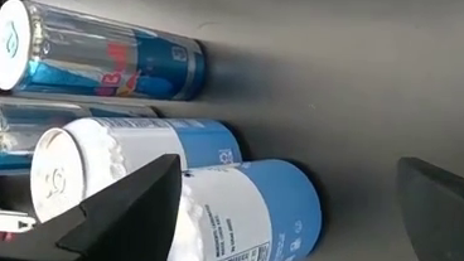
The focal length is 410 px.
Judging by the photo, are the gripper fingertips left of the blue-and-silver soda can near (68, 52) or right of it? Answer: Right.
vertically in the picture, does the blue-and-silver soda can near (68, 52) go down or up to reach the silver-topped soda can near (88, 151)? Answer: Down.
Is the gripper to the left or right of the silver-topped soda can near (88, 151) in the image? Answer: Right.
